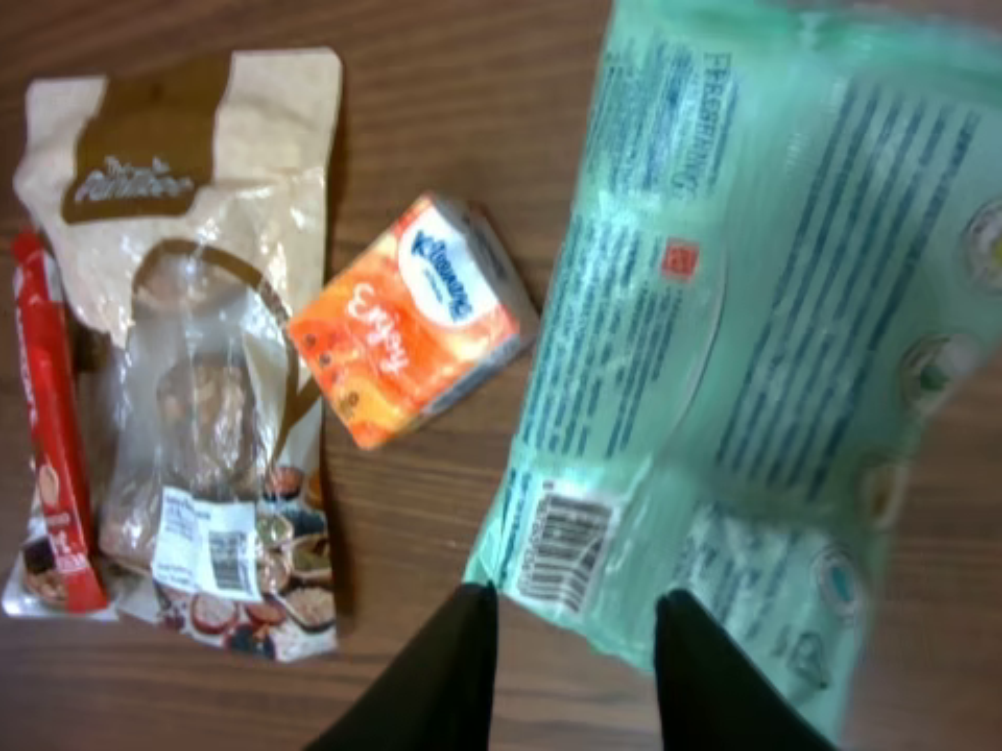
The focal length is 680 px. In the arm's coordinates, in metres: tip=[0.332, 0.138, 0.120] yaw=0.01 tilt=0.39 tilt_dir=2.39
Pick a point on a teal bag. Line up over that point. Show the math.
Teal bag: at (852, 163)
Spot straight below the gripper: (625, 543)
Gap right in the picture ~ 0.034 m
Gap up in the picture ~ 0.063 m
Picture right, in the arm's axes = (cos(yaw), sin(yaw)) = (cos(0.01), sin(0.01)) = (1.000, 0.010)
Picture up, in the arm's axes = (-sin(yaw), cos(yaw)) = (-0.010, 1.000)
Move = gap right * picture right + gap up * picture up = 0.034 * (1.000, 0.010) + 0.063 * (-0.010, 1.000) = (0.033, 0.063) m
New position = tip + move = (0.332, 0.138) + (0.033, 0.063) = (0.365, 0.201) m
Length of the move = sqrt(0.033**2 + 0.063**2) = 0.071 m
Lined up already (within 0.02 m)? 0.071 >= 0.02, so no
